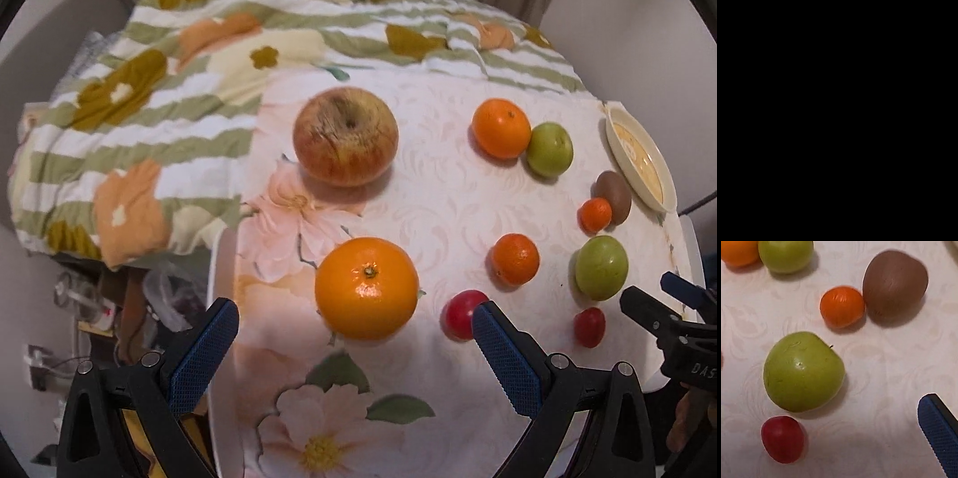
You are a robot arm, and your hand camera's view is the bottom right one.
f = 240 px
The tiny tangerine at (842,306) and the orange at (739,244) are 5 inches apart.
